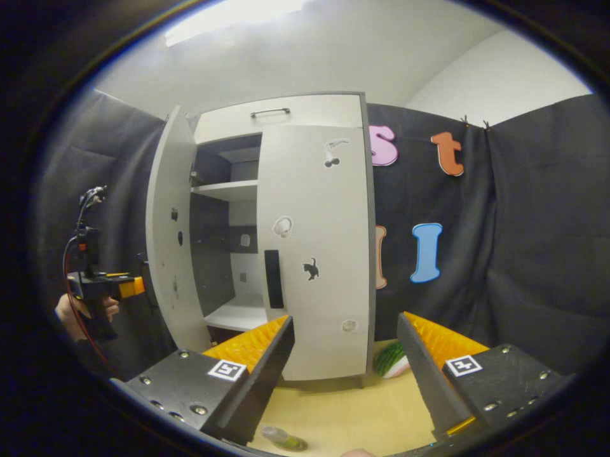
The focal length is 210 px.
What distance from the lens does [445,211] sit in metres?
0.791

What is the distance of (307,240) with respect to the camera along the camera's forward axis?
0.459 metres

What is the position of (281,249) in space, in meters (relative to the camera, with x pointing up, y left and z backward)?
(-0.055, 0.055, -0.461)

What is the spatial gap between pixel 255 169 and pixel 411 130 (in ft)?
2.485

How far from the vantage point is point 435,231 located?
801 mm

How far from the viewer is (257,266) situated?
77.5 centimetres

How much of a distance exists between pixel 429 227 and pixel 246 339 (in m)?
0.923

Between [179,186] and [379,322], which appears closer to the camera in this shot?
[179,186]

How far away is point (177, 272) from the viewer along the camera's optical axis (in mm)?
440

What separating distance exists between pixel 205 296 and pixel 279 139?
55.9cm

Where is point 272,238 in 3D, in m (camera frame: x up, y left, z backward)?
(-0.025, 0.074, -0.464)

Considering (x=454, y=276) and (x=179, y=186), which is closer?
(x=179, y=186)

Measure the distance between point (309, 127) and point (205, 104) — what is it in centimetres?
219.4

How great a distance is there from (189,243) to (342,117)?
577 mm

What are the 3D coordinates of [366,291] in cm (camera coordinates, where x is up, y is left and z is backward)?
(-16.9, -14.3, -44.4)

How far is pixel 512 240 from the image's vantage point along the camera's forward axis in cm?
61.3

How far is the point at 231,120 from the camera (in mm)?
505

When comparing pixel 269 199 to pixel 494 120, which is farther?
pixel 494 120

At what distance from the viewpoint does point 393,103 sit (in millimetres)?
1900

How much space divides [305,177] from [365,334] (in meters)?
0.472

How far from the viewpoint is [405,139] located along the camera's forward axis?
2.592 ft
